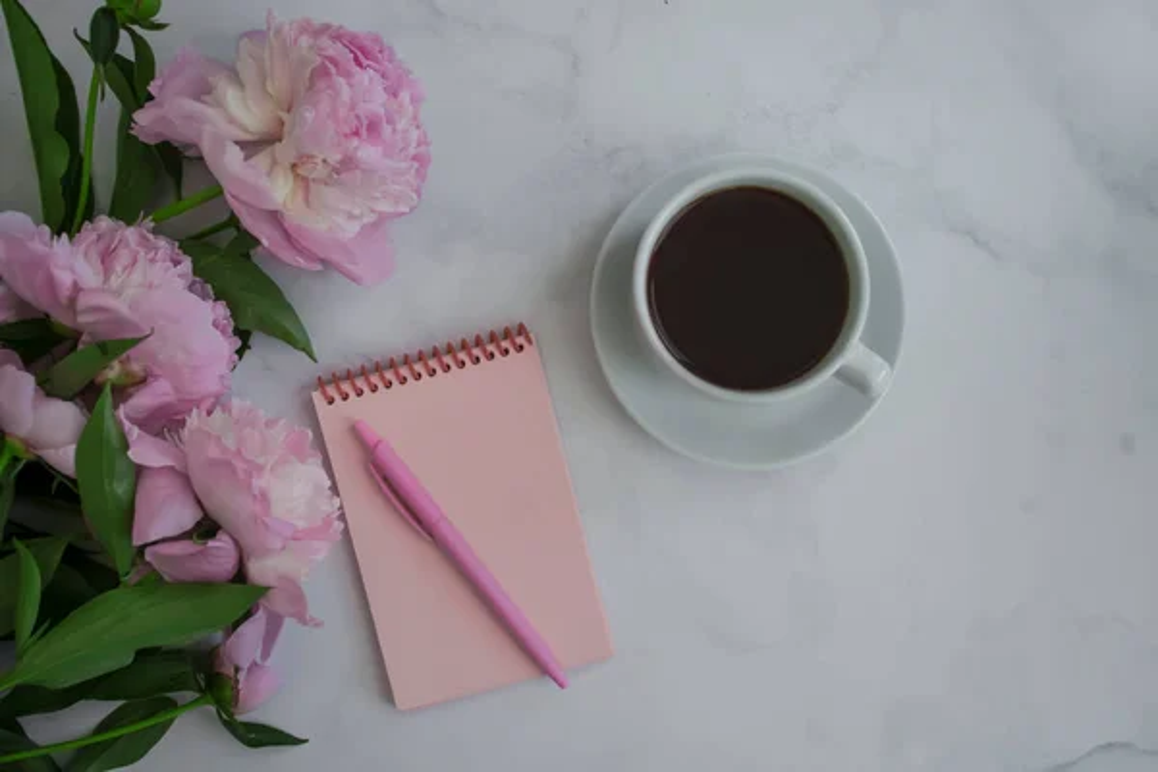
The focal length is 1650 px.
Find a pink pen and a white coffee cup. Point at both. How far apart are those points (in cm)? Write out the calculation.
Pink pen: pixel (452, 547), depth: about 70.0 cm
White coffee cup: pixel (852, 249), depth: about 65.7 cm
Offset across the image: about 20.4 cm
Depth offset = 70.0 - 65.7 = 4.3 cm
Total distance = sqrt(offset across the image^2 + depth offset^2) = sqrt(20.4^2 + 4.3^2) = 20.8 cm
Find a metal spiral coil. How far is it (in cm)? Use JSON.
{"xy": [423, 363], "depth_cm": 70.5}
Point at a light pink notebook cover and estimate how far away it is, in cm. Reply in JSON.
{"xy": [483, 498], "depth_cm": 70.9}
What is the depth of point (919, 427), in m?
0.721
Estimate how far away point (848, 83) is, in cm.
71.8
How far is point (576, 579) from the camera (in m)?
0.711
